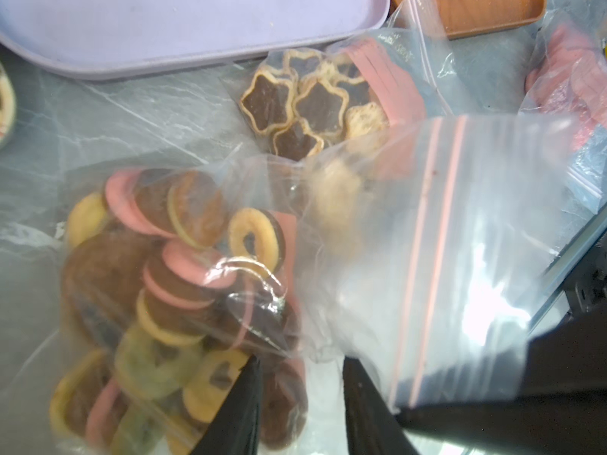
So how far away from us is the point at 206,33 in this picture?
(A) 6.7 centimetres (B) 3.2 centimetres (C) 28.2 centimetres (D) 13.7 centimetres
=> D
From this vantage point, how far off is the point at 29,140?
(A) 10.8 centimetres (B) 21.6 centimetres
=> A
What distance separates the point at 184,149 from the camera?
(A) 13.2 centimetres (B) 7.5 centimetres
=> A
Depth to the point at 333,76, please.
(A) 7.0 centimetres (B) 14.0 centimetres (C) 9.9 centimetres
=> B
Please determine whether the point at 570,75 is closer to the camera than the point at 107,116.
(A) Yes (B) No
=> B
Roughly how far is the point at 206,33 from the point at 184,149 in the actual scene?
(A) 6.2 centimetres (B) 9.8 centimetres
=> A
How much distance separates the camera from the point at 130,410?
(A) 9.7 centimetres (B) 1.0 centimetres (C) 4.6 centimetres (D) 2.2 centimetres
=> A
